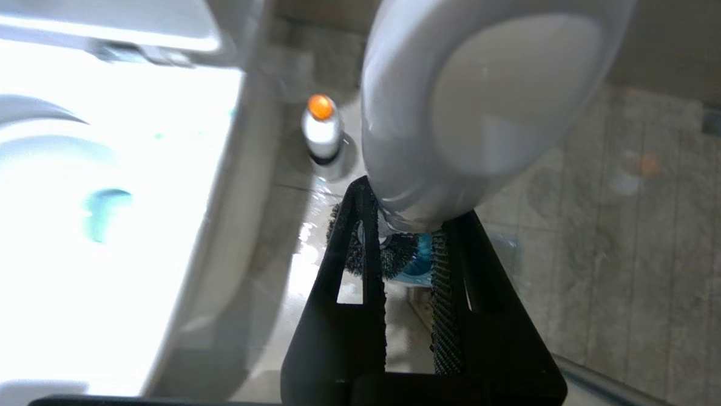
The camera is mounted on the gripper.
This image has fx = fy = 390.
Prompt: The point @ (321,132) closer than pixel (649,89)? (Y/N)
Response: Y.

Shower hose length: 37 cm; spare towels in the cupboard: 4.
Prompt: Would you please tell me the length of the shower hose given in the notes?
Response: The shower hose is 37 cm long.

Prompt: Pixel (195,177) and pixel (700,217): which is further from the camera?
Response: Pixel (700,217).

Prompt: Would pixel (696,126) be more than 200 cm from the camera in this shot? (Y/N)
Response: N.

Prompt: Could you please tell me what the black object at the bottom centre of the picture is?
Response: A two-fingered gripper

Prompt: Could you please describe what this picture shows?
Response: A black two-fingered gripper is seen from above near a glossy white rounded object, with a tiled floor below and a bright white basin-like surface on the left.

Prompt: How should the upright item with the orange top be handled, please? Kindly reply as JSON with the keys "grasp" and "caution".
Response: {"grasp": "close the fingers gently around the body, below the orange top", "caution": "keep it upright and avoid squeezing hard or twisting the top"}

